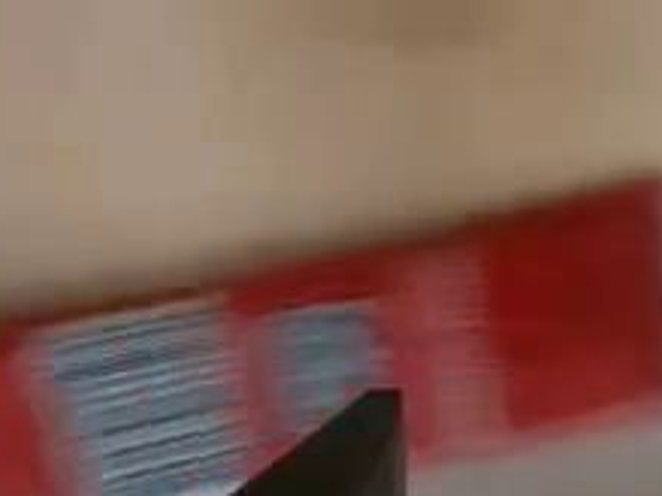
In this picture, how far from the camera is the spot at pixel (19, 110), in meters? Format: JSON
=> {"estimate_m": 0.170}
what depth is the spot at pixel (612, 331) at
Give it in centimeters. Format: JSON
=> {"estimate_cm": 18.1}
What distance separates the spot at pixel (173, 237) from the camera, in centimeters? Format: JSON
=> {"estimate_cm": 17.8}
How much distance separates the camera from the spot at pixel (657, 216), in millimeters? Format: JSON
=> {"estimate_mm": 174}
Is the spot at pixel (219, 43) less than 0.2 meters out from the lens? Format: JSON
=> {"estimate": true}
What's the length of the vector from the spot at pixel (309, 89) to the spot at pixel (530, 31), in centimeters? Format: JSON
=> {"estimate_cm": 3.9}
